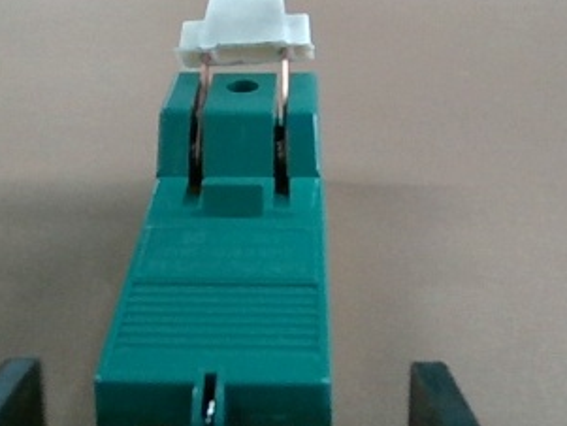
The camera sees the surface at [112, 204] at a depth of 9.3 inches.
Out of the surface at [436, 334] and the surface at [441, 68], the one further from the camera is the surface at [441, 68].
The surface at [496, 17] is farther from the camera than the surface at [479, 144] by 5.0 inches.
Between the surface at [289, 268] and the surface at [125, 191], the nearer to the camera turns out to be the surface at [289, 268].
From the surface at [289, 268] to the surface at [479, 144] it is 5.3 inches.
